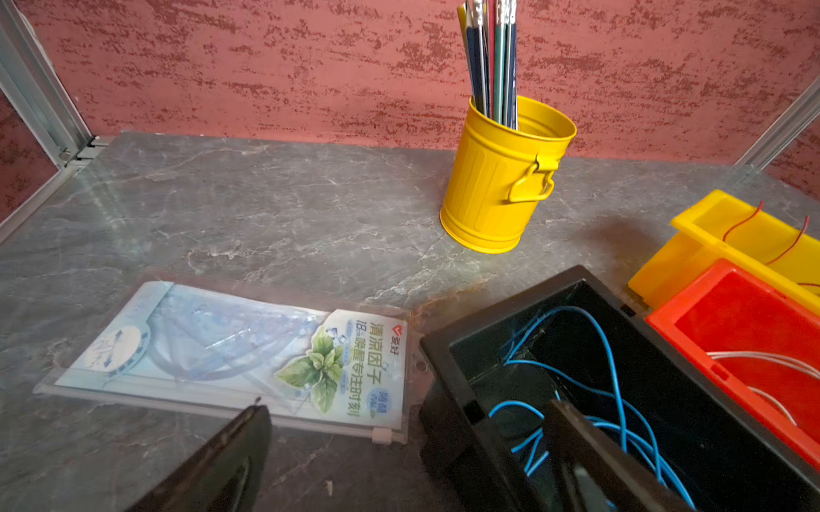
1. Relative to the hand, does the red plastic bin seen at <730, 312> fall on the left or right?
right
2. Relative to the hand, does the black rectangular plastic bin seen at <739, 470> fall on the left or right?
right
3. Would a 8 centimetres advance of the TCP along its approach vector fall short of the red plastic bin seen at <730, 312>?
yes
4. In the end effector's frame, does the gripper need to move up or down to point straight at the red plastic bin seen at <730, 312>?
down
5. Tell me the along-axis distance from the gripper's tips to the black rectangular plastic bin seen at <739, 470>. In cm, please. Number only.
1.0
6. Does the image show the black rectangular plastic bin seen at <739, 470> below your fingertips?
yes
